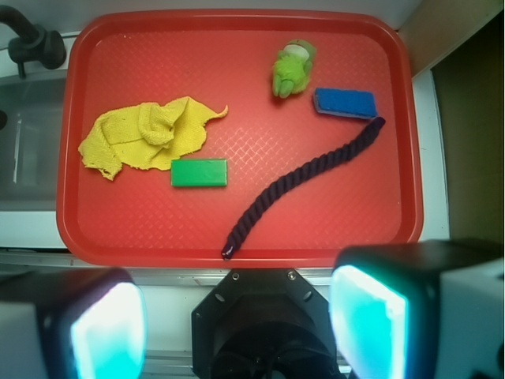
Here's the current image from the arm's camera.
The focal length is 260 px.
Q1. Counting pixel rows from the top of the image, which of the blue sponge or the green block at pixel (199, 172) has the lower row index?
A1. The blue sponge

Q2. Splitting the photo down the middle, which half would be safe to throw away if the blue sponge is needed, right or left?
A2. Left

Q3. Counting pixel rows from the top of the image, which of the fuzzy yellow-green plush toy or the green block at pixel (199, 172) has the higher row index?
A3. The green block

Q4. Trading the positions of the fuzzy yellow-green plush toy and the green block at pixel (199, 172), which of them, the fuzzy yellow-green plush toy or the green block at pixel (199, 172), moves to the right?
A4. The green block

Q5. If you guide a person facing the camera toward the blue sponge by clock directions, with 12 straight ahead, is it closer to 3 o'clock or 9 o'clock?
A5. 9 o'clock

